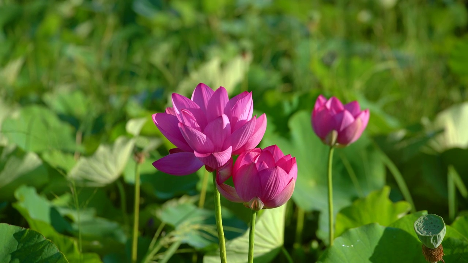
Side to side, the width of the lotus stem at (x=219, y=220) is about 0.8 centimeters.
A gripper closing on the green stem at (x=330, y=194) needs an opening of about 0.8 centimeters.
The width of the lotus seed pod is 5.7 centimeters.
